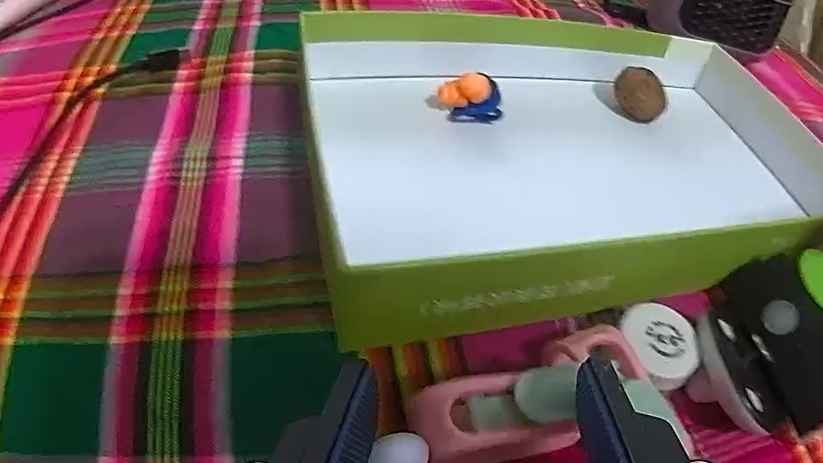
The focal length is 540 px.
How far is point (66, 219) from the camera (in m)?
0.152
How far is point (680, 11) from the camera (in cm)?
33.6
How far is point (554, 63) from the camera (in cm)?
26.9
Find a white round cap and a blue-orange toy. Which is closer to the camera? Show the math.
White round cap: pixel (659, 333), depth ≈ 15.0 cm
Blue-orange toy: pixel (470, 97), depth ≈ 22.3 cm
Depths: 15.0 < 22.3
Closer: white round cap
